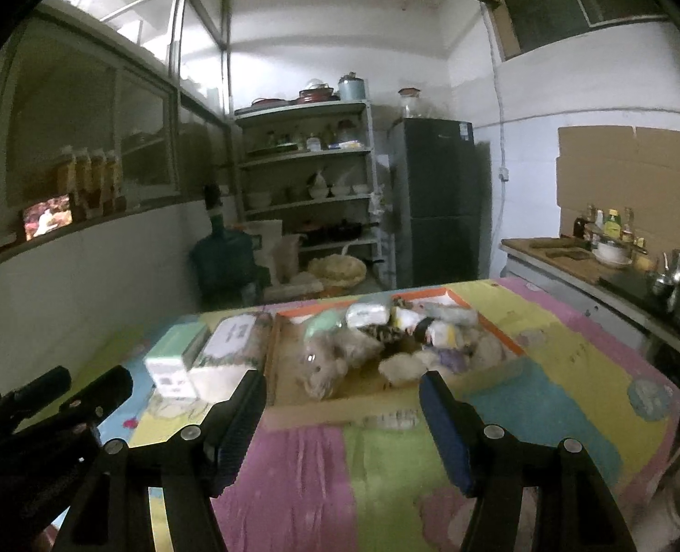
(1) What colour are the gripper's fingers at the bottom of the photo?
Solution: Black
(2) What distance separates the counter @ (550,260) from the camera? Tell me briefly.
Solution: The camera is 86.7 centimeters from the counter @ (550,260).
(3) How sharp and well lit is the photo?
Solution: The photo is rather dim and slightly blurry, with bright light coming through the windows at the upper left.
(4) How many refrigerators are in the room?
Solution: One
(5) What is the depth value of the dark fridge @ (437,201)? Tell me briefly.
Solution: Around 192.0 centimeters.
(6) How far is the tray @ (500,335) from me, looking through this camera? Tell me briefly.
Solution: Looks like 32.3 centimeters.
